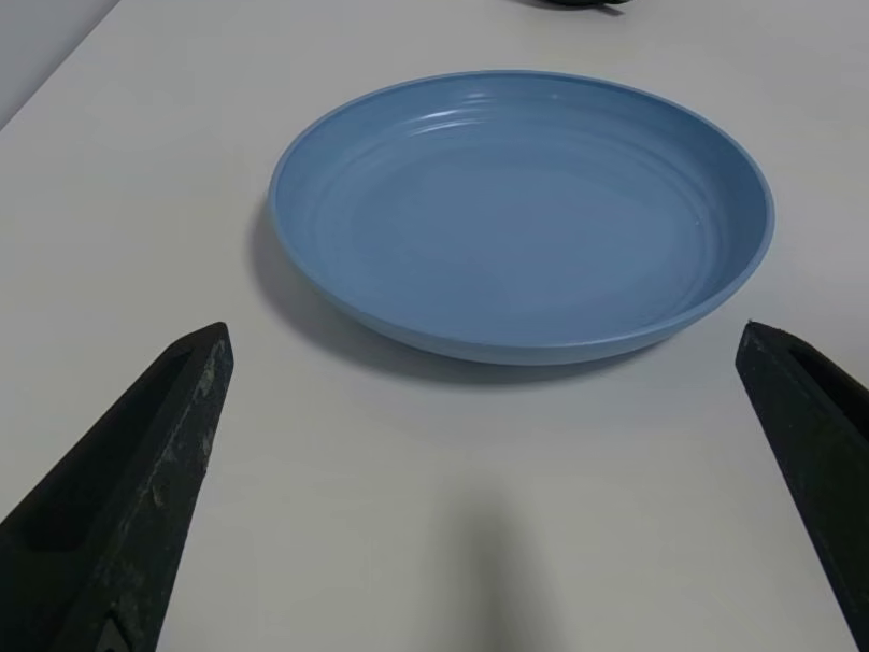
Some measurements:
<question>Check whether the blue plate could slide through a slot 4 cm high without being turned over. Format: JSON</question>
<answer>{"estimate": true}</answer>
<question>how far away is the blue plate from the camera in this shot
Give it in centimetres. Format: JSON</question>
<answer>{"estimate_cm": 29.7}</answer>
